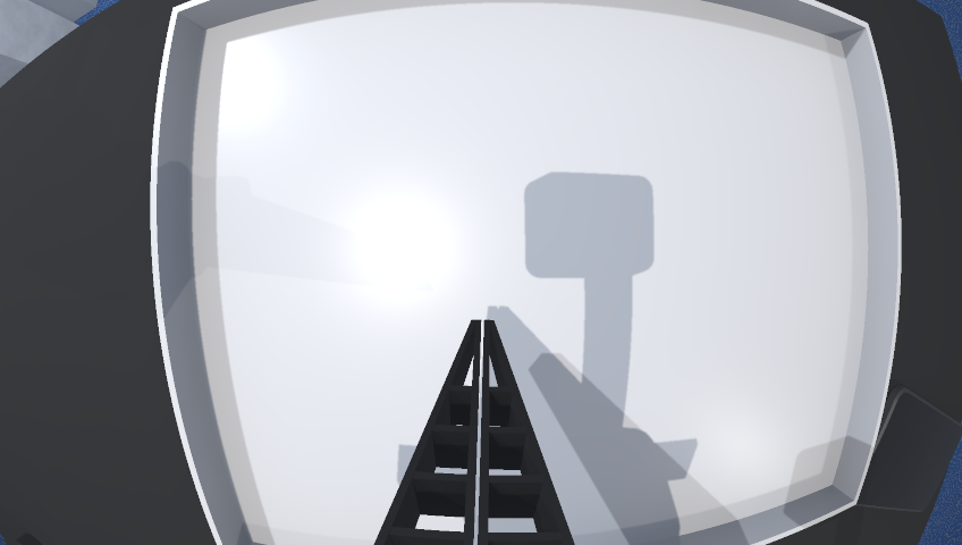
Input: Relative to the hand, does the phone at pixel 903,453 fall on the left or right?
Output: right
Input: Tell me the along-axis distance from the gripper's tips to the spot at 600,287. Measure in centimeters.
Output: 2.5 centimeters
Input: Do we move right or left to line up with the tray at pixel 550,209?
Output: right
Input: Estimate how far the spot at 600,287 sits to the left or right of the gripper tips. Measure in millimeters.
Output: 39 millimeters to the right
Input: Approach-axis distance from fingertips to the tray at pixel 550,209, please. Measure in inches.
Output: 1.4 inches
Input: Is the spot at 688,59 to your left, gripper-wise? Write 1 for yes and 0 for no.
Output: 0
